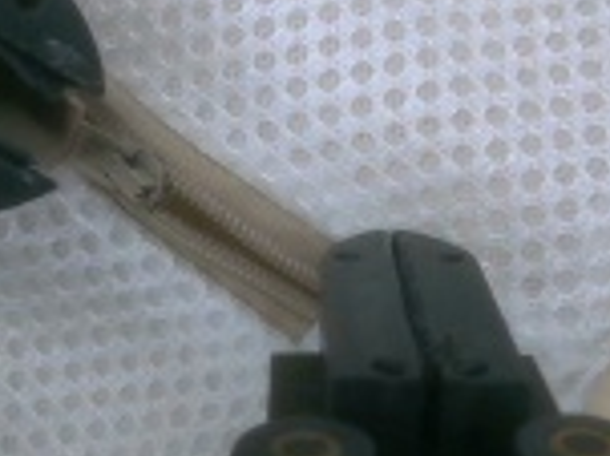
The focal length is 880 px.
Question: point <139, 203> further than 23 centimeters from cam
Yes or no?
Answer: no

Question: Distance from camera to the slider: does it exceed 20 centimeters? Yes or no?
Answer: no

